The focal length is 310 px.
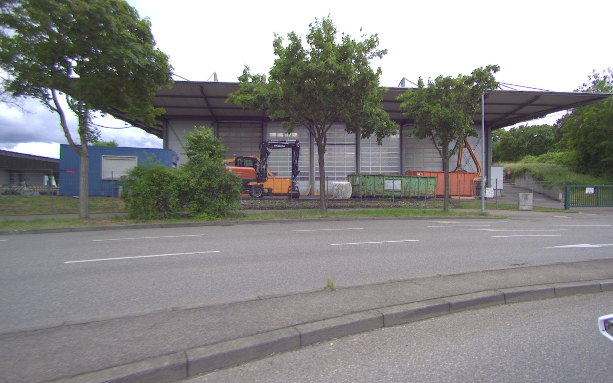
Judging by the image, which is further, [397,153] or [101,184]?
[397,153]

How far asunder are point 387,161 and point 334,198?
567 inches

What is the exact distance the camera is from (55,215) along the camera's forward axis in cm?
1341

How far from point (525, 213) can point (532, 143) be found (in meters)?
65.7

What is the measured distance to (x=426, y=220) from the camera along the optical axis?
14.9m

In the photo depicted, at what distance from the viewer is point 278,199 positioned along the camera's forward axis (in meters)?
21.3

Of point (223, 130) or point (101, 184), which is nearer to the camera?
point (101, 184)

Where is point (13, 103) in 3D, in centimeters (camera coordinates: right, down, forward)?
(-1583, -467, 1684)

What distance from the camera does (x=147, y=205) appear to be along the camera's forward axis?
13553 mm

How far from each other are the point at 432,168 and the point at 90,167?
104ft

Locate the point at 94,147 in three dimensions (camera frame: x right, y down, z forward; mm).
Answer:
(-12792, -2627, 18747)

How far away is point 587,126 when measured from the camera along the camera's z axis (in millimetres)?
37070

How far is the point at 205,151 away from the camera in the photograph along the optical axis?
1457 cm

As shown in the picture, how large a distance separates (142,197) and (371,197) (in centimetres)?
1534

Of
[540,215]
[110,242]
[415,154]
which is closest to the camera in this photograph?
[110,242]

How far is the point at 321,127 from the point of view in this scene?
16247mm

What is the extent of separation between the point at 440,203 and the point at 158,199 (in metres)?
19.0

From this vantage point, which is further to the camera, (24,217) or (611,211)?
(611,211)

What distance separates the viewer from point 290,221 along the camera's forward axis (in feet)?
45.7

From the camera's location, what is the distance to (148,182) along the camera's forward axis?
13469mm

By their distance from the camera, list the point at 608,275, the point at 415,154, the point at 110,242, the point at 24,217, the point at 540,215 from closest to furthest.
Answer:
the point at 608,275
the point at 110,242
the point at 24,217
the point at 540,215
the point at 415,154

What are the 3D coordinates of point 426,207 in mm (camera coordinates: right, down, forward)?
(7340, 819, 19617)

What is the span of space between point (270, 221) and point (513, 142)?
3141 inches
